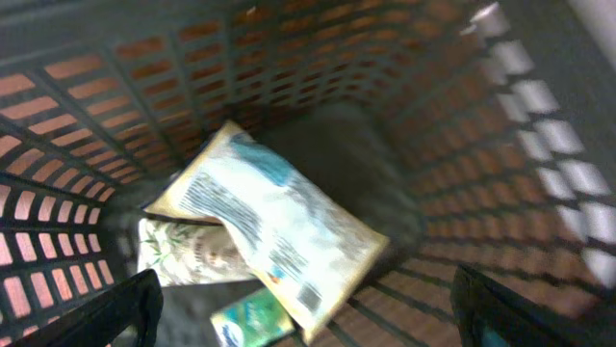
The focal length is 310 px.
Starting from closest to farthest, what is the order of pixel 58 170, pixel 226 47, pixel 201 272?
pixel 226 47 < pixel 58 170 < pixel 201 272

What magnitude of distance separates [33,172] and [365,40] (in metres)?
0.297

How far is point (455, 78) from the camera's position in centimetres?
28.9

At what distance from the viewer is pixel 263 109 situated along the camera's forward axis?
337mm

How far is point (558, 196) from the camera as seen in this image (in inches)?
9.77

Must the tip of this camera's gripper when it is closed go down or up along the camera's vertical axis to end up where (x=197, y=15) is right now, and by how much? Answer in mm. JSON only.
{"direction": "up", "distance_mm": 127}

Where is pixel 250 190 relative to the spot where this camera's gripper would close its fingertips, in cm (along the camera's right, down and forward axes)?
(-4.9, -2.0, 16.9)

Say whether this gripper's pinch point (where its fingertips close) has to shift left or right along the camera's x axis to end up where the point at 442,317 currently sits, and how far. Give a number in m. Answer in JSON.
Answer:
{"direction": "right", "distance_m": 0.112}

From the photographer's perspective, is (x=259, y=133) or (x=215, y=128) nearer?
(x=215, y=128)

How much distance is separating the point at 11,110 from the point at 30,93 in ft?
0.056

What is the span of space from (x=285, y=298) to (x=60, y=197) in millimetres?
213

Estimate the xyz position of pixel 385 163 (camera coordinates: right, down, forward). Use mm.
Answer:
(103, -15, 424)

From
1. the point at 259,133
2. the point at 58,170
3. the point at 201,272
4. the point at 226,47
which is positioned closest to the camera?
the point at 226,47

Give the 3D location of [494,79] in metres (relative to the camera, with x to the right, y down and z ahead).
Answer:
(0.153, -0.079, 0.258)

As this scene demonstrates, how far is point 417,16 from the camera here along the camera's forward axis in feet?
0.922

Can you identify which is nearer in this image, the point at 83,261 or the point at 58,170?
the point at 58,170

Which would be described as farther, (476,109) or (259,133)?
(259,133)

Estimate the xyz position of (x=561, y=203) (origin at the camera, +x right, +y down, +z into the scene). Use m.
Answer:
(0.204, 0.024, 0.250)

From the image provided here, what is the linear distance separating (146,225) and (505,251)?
1.200 feet

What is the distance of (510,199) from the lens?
0.947ft

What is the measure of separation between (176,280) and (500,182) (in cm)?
34.0

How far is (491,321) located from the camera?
7.5cm

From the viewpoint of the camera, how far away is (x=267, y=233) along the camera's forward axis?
268mm

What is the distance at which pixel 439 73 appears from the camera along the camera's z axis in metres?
0.303

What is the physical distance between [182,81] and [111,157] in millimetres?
110

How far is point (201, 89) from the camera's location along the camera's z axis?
0.250 m

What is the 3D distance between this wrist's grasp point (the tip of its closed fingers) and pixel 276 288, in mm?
193
